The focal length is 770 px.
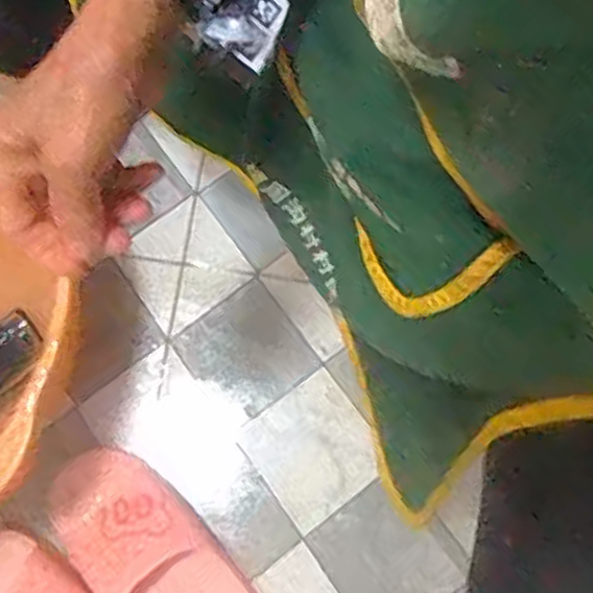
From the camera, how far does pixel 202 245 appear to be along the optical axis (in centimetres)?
77.3

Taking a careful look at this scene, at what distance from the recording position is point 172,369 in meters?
0.750

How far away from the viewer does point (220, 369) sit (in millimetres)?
751

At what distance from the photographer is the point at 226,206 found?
779 millimetres

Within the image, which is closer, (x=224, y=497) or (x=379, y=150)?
(x=379, y=150)

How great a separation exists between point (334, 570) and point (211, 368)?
0.657ft

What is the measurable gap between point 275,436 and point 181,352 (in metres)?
0.117

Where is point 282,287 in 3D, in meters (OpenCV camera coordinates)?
(-0.015, -0.011, 0.765)

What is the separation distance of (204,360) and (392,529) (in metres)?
0.219

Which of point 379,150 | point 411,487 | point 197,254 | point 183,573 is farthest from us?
point 197,254

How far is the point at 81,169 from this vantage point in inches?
12.24

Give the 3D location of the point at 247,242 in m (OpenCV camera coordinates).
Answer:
(-0.050, -0.056, 0.775)

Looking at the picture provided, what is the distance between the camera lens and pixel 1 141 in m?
0.307

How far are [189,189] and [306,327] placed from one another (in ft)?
0.598

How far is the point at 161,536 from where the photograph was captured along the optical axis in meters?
0.672

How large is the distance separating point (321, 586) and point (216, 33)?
0.526m

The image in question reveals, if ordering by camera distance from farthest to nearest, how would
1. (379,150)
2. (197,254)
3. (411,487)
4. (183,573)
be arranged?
(197,254) → (183,573) → (411,487) → (379,150)

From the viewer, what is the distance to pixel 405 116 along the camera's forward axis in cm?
33.8

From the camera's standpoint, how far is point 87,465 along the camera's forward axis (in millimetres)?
720

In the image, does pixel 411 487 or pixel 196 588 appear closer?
pixel 411 487

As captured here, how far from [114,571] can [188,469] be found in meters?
0.107

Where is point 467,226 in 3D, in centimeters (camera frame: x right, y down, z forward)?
(7.5, -3.3, 34.8)

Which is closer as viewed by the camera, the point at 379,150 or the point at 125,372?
the point at 379,150
